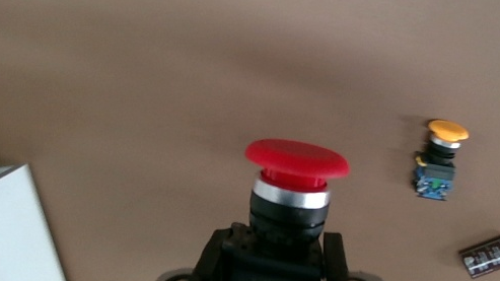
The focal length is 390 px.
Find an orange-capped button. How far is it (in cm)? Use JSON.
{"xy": [439, 162], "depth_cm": 40.8}
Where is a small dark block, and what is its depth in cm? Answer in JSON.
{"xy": [491, 257], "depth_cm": 44.2}
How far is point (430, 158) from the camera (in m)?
0.412
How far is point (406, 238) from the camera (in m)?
0.461
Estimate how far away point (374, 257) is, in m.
0.469
